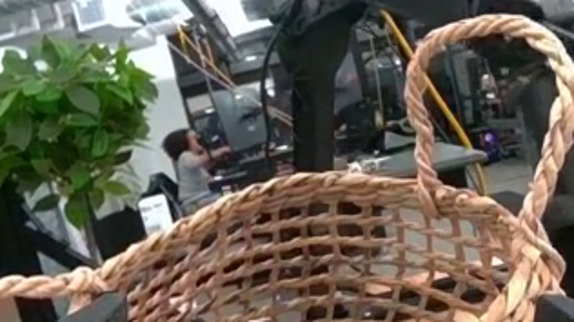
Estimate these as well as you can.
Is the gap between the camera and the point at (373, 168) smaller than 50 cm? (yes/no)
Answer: No.
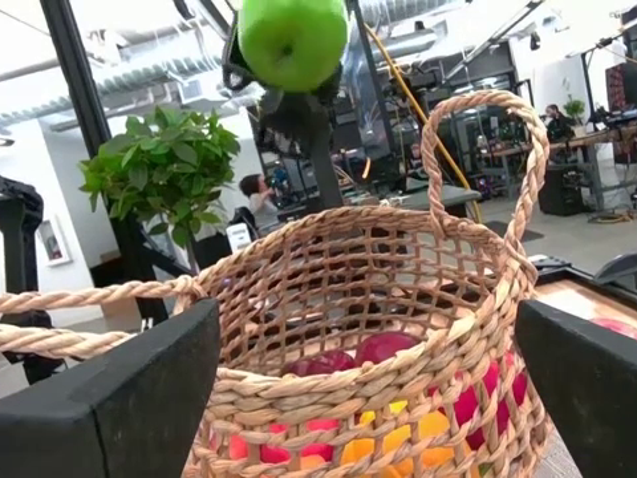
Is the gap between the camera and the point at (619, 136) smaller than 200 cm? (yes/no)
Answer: No.
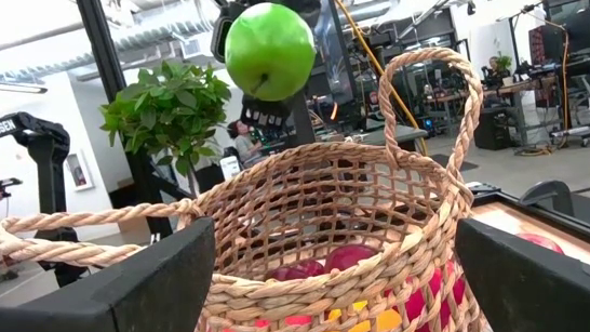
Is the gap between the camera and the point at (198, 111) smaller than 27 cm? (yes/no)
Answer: No.
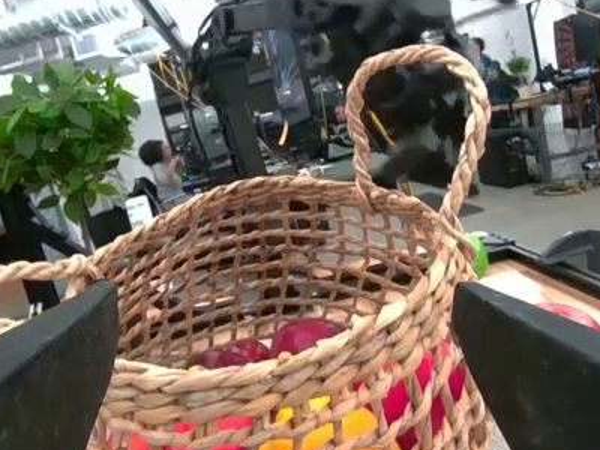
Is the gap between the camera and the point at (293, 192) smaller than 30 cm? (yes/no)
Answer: No.
